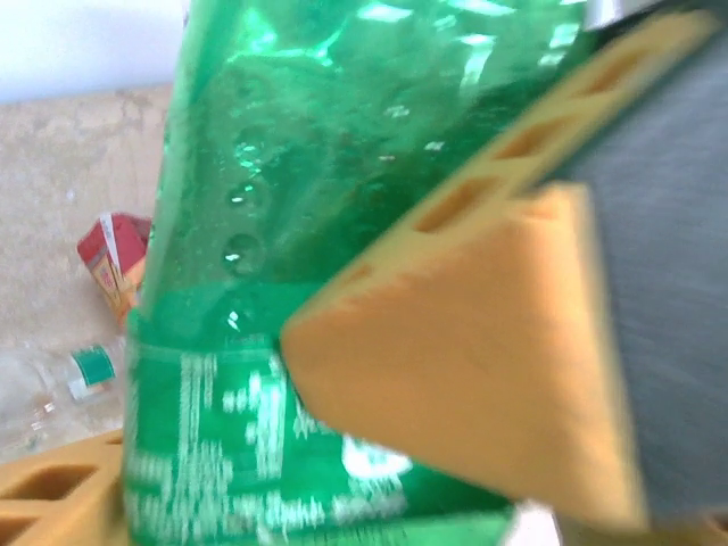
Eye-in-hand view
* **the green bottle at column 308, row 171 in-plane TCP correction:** 0.3 in to the left / 2.2 in up
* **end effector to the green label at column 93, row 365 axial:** 6.5 in
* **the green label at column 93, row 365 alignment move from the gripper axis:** 7.1 in to the left / 4.5 in down
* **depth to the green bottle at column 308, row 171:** 2.8 in
